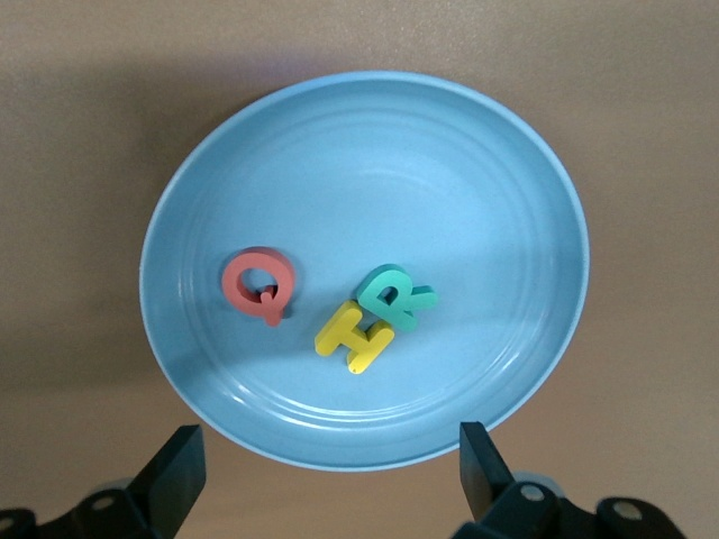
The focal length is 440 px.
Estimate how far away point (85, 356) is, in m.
0.21
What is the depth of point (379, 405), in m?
0.24
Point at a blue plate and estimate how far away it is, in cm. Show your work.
Position in the image: (473, 168)
Endpoints: (139, 271), (589, 271)
Size in the image = 589 - 139 = 450 px
Physical size ≈ 18.8 cm
Depth = focal length × physical size / size in the image = 440 × 18.8 / 450 = 18.4 cm
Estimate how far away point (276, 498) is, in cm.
27.1
